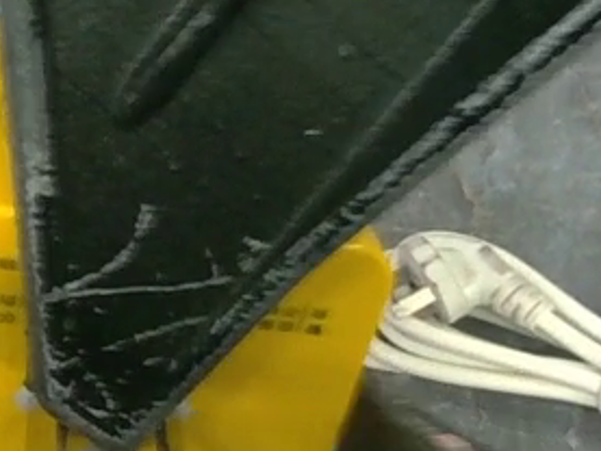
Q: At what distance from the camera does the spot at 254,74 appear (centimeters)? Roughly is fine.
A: around 8 centimeters
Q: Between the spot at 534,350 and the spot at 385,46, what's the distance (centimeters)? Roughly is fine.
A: around 29 centimeters
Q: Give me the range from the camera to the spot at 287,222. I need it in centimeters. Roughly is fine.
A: around 9 centimeters
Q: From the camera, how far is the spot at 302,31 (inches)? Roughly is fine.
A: around 3 inches
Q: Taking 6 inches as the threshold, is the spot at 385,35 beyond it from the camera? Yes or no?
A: no
